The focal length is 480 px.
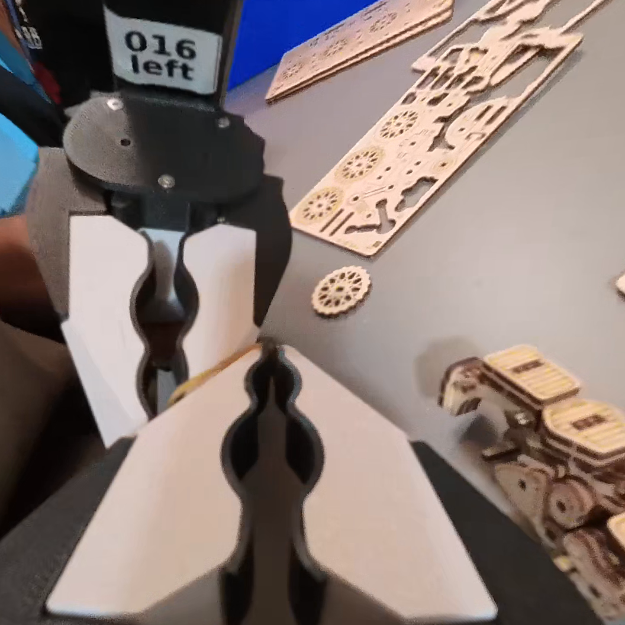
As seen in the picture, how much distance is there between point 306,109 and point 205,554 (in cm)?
41.7

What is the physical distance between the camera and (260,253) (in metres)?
0.17

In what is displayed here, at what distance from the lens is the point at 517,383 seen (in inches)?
5.23

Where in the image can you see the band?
(205,375)

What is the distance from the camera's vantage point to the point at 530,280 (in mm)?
207

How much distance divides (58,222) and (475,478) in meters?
0.16

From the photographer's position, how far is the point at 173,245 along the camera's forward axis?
0.19 meters

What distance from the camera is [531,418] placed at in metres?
0.13

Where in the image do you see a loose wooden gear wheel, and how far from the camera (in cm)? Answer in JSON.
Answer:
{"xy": [341, 290], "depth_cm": 25.4}

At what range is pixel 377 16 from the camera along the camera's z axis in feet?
1.54

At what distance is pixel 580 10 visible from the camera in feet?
1.06

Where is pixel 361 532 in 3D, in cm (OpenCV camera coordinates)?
(0.7, 3.5, 7.1)

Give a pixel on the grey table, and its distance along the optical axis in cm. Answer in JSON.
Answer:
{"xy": [567, 190], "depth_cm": 23.1}

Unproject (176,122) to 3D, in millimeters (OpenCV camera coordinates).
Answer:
(-53, -70, 193)

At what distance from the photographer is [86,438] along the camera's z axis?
241 mm
